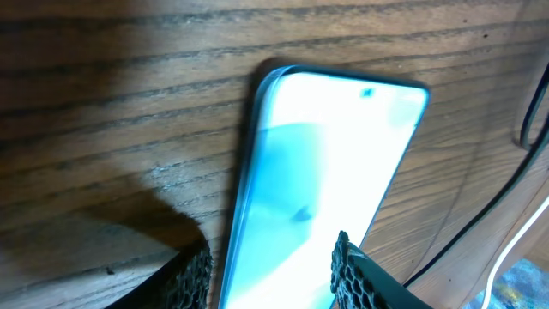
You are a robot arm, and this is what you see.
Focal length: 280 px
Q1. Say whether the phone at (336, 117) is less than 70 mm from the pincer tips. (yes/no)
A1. yes

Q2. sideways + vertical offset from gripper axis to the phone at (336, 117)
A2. 20 mm to the right; 45 mm up

